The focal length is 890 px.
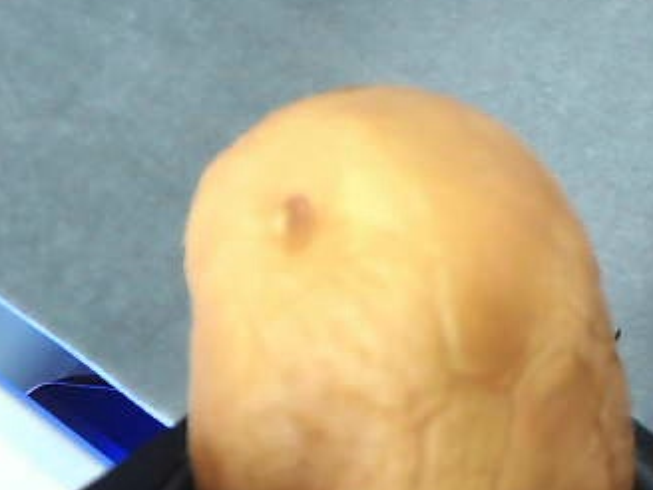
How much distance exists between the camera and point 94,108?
16.18 inches

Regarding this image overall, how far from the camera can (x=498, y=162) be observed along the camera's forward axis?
9.8 centimetres

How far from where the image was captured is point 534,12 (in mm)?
399

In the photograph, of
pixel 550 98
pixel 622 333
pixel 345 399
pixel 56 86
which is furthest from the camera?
pixel 56 86

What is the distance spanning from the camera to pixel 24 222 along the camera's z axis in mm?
400

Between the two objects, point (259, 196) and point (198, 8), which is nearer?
point (259, 196)

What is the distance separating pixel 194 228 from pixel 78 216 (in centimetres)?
30.6

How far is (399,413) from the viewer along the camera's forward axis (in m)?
0.084

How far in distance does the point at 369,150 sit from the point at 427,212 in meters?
0.010

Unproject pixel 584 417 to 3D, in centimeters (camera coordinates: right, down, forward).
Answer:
(2.7, 1.8, 9.3)

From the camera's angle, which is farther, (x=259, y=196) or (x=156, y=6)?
(x=156, y=6)

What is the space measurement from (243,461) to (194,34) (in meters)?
0.347

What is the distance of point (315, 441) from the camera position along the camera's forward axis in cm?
8.7

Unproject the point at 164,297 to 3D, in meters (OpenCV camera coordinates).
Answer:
(-0.067, 0.022, 0.386)

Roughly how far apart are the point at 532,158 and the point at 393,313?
3.2 cm

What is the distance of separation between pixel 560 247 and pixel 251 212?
0.111 ft

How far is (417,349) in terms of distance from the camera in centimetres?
8.5

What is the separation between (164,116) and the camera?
40.7 cm

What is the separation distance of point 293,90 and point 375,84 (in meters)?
0.036

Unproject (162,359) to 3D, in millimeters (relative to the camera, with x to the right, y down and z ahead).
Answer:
(-67, 47, 379)

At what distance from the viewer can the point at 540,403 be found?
3.49 inches

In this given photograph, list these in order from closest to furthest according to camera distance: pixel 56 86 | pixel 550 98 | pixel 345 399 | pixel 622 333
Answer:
pixel 345 399, pixel 622 333, pixel 550 98, pixel 56 86
